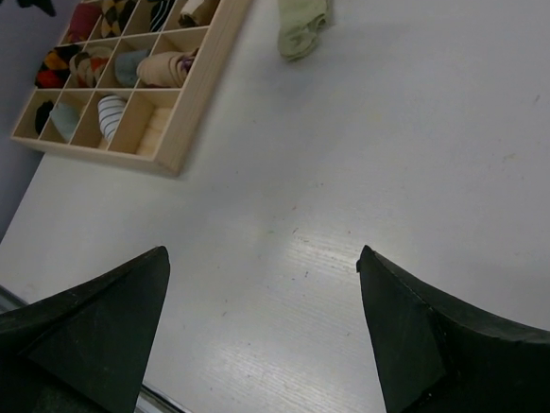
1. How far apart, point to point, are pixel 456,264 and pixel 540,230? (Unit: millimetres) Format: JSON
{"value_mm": 71}
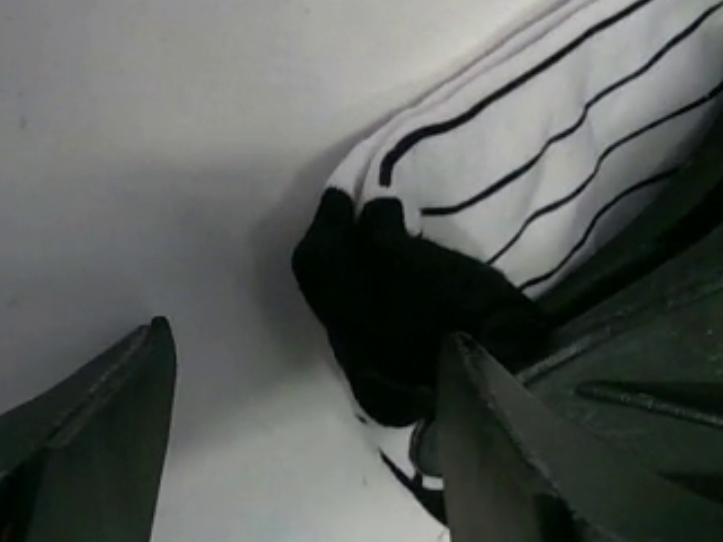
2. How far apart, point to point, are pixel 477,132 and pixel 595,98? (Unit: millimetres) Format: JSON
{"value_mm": 35}
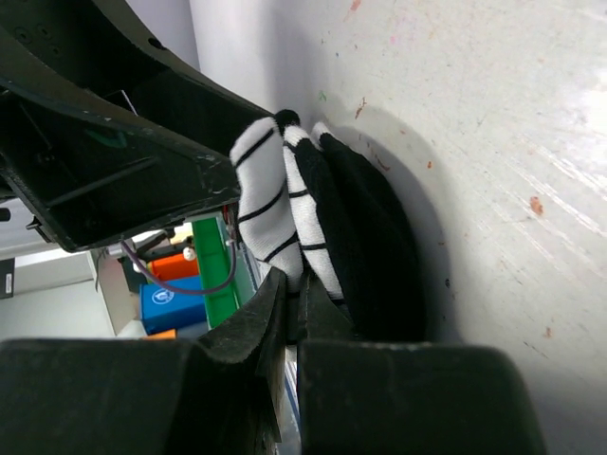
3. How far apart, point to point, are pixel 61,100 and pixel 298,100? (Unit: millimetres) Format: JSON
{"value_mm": 88}
